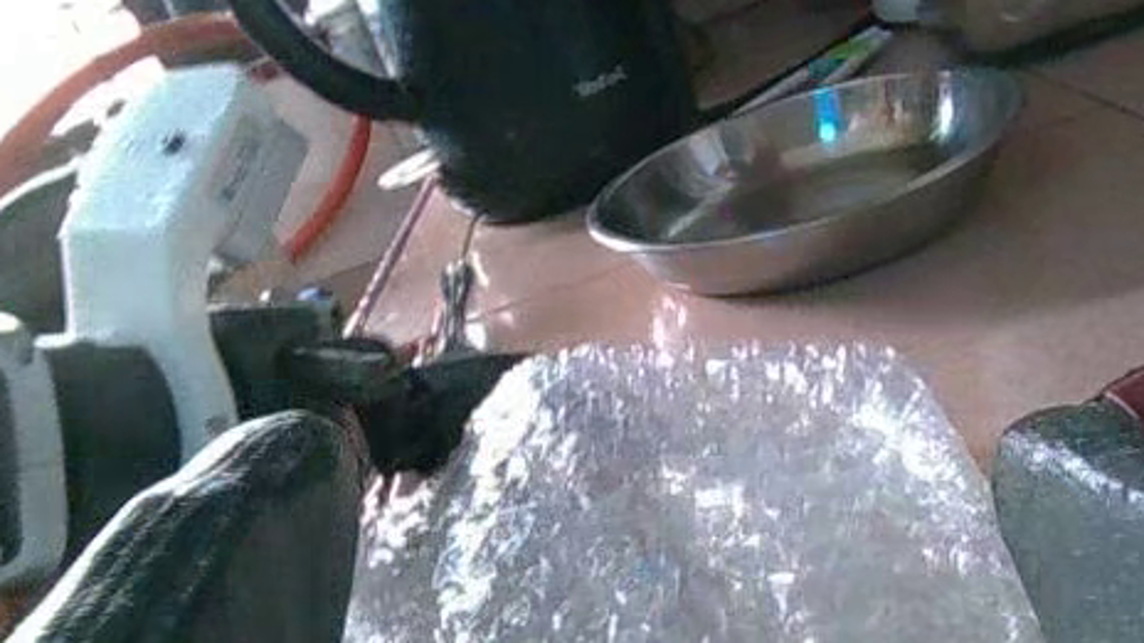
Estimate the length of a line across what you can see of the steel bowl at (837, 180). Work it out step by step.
Actual size: about 13.7 cm
Edge pixels: (610, 245), (1003, 133)
Size in the image = sqrt((1003 - 610)^2 + (245 - 133)^2) = 409 px
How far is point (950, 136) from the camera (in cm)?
37.4
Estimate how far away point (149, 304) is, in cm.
22.3
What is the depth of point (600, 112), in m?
0.49
